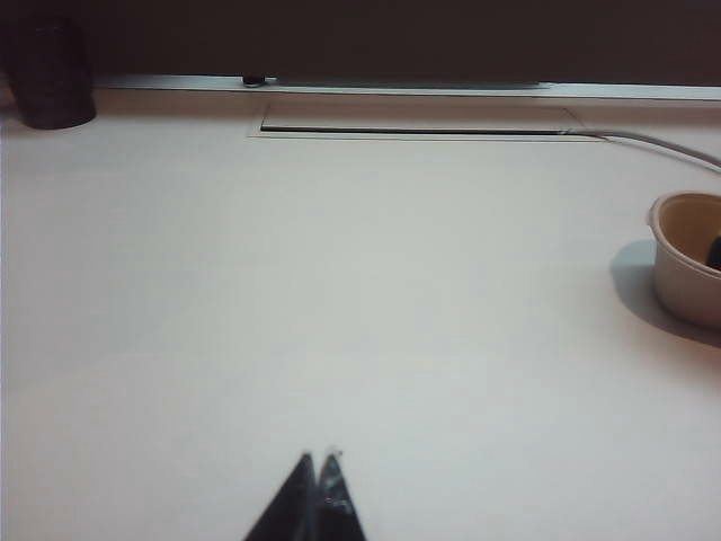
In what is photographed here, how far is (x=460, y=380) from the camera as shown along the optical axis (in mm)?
276

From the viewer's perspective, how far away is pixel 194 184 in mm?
447

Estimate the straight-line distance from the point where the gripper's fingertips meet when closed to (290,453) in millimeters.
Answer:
152

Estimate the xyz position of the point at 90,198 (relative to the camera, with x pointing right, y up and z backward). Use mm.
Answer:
(-229, 60, -422)

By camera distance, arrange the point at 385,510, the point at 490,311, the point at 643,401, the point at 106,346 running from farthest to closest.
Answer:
the point at 490,311 > the point at 106,346 > the point at 643,401 > the point at 385,510

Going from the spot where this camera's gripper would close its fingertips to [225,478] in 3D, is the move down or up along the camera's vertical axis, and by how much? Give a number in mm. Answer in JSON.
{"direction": "down", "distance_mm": 53}

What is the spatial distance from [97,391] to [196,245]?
0.14 m

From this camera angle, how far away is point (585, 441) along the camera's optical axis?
0.809 ft

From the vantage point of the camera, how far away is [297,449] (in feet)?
0.79

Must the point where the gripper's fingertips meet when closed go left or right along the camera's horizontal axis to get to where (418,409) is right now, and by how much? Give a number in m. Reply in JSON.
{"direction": "right", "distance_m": 0.034}

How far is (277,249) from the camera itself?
37.0 centimetres

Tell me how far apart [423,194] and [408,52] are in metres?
0.24

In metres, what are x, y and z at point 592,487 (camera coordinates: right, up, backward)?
(0.098, -0.096, -0.228)

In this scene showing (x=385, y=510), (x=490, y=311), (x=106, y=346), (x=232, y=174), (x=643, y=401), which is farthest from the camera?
(x=232, y=174)

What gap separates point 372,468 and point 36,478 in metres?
0.15

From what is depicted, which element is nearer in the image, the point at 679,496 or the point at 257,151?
the point at 679,496

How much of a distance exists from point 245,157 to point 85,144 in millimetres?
161

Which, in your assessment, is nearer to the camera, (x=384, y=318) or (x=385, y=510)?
(x=385, y=510)

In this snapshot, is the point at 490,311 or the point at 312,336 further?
the point at 490,311

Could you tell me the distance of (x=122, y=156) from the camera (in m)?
0.49

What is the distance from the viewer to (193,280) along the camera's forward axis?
33.9 cm

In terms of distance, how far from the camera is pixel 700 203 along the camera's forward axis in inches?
13.79

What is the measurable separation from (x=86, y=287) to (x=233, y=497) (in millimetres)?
187

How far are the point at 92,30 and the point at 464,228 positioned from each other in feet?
1.62

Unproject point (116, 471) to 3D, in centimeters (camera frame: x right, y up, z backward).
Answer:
(-11.2, -8.8, -22.7)

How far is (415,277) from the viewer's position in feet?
1.14

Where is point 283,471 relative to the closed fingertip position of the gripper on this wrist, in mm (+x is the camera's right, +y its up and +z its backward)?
(-30, -52, -135)
